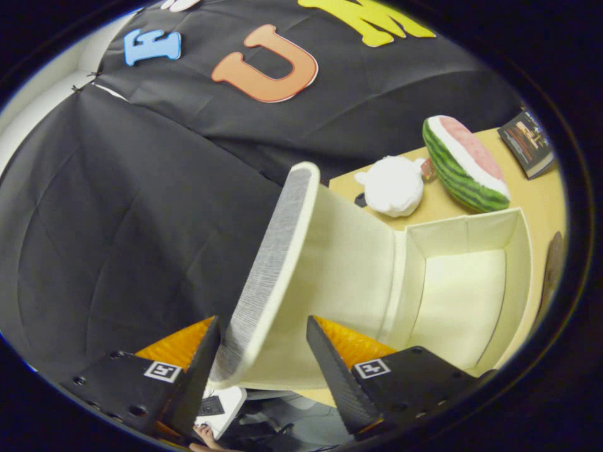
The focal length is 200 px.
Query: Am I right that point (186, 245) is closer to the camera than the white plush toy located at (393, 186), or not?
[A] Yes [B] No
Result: B
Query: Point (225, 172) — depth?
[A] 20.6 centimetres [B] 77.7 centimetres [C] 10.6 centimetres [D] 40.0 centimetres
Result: B
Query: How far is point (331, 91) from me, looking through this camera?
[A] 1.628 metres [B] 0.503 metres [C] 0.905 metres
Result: B
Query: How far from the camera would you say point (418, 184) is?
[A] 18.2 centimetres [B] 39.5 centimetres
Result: B
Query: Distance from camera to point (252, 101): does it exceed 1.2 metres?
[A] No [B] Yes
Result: A
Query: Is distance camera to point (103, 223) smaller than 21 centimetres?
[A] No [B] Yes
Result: A
